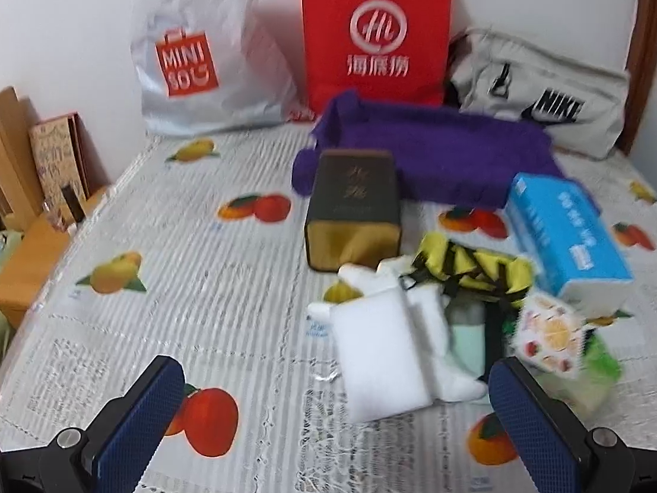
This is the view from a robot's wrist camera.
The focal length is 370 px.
[request] Need depth of the purple fabric tray at (454, 157) from the camera. I need it in cm. Reply in plain English.
[reply] 48.0cm.
[request] Distance of the white sponge block at (378, 353) from the lens (cm)? Reply in plain English.
[reply] That's 22.1cm.
[request] How much is the width of the white sponge block at (378, 353) (cm)? Reply in plain English.
[reply] That'd be about 5.0cm.
[request] Could you work out the distance between the red paper bag at (374, 15) and the purple fabric tray at (454, 157) (cm)? Reply in plain English.
[reply] About 24.6cm, straight-line.
